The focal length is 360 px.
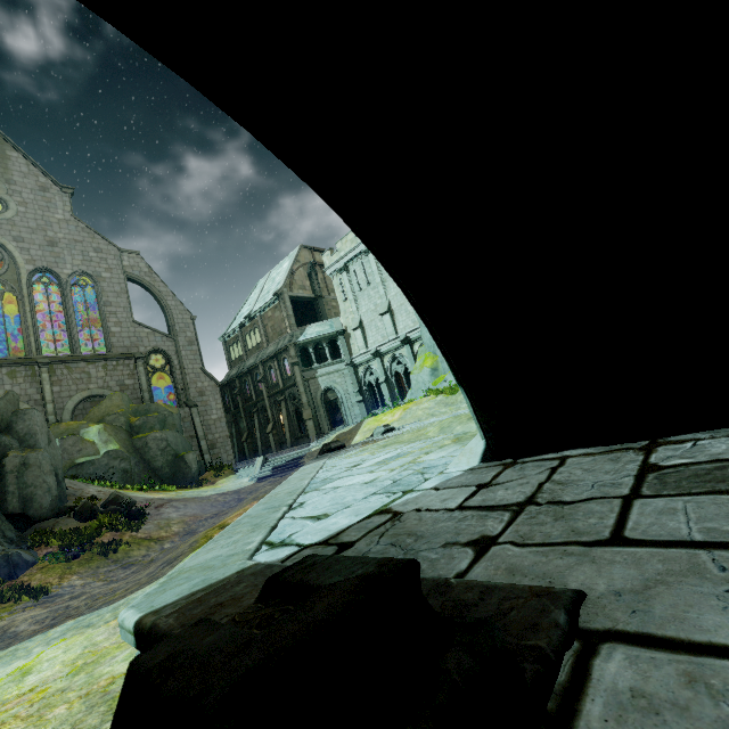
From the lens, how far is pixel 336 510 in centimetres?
351

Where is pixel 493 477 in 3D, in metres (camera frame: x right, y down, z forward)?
(1.08, 0.94, 3.04)

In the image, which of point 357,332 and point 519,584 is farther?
point 357,332

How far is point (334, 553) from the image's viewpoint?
2301 mm

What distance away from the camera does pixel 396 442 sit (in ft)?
30.9

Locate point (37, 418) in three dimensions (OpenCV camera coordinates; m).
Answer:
(-14.09, 2.33, 15.68)

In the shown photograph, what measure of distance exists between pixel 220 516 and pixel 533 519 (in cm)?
1649

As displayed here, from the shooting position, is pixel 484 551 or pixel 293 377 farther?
pixel 293 377

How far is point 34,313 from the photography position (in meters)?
25.4

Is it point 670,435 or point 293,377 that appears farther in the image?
point 293,377

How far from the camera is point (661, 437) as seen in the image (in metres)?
2.75

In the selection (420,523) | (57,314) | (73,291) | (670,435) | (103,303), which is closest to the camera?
(420,523)

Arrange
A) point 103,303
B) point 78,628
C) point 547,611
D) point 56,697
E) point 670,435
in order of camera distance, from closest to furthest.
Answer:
1. point 547,611
2. point 670,435
3. point 56,697
4. point 78,628
5. point 103,303

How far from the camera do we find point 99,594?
8.36 m

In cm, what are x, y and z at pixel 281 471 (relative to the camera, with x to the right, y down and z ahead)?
(-499, 643, 2202)

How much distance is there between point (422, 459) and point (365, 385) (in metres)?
27.6

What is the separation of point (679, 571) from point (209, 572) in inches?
103

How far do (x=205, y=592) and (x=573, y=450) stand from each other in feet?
9.73

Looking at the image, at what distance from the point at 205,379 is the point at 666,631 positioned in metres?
34.7

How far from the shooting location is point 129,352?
92.6 feet

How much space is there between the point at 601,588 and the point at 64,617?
10023mm

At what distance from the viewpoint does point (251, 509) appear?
4859mm

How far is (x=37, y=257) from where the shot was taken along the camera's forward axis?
26375 mm
